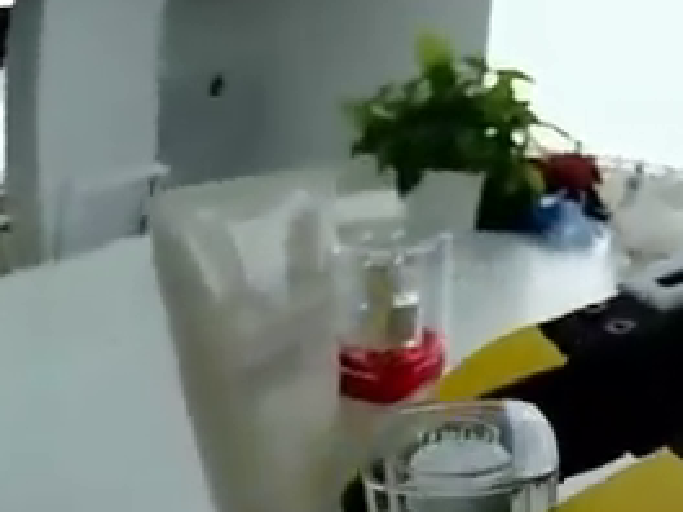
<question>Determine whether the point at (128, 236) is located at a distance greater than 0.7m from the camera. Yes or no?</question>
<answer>yes</answer>
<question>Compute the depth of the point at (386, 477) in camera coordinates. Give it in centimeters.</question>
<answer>It's about 7.9cm away.</answer>
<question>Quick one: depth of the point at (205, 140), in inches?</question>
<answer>Depth: 130.7in.</answer>
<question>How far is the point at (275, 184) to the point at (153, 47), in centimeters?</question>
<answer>approx 301.5cm</answer>
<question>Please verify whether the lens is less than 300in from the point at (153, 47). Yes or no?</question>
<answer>yes</answer>
